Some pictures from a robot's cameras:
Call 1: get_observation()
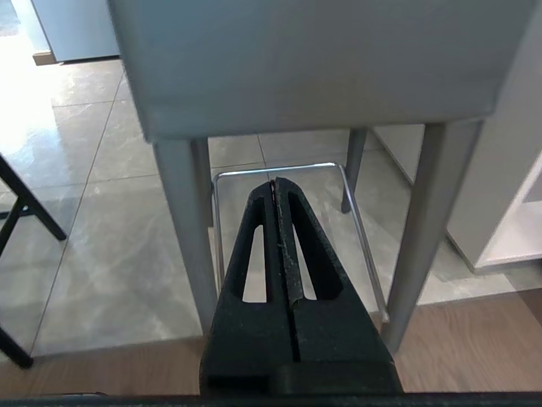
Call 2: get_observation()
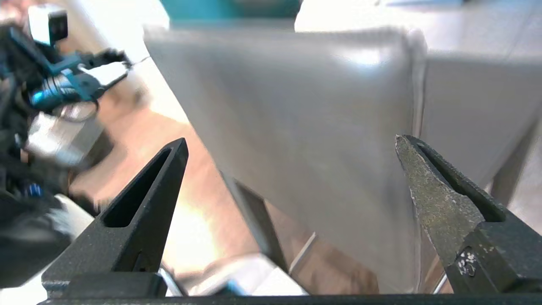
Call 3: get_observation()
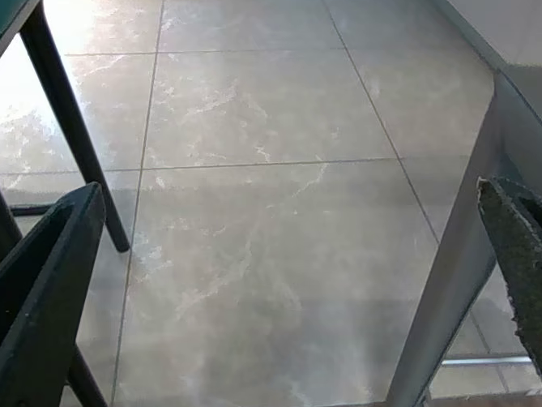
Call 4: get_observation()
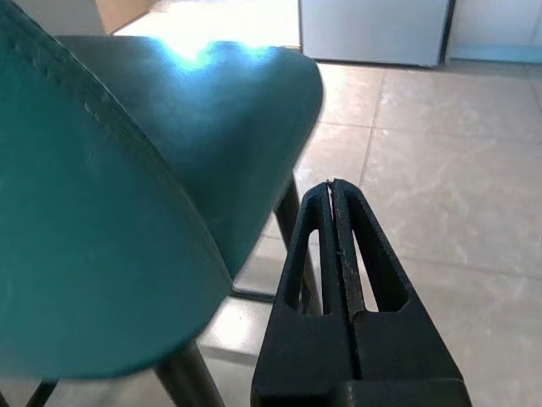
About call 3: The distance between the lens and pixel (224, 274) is 95.3 centimetres.
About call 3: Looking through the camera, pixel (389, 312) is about 89.8 centimetres away.
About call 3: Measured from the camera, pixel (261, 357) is 82.4 centimetres away.
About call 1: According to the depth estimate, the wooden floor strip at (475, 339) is 76.4 centimetres from the camera.
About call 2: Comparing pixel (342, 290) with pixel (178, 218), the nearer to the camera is pixel (342, 290).
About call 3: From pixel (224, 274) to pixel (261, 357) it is 18.7 centimetres.
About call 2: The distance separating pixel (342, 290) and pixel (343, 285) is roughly 1.7 centimetres.
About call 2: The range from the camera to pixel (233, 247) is 101.2 centimetres.
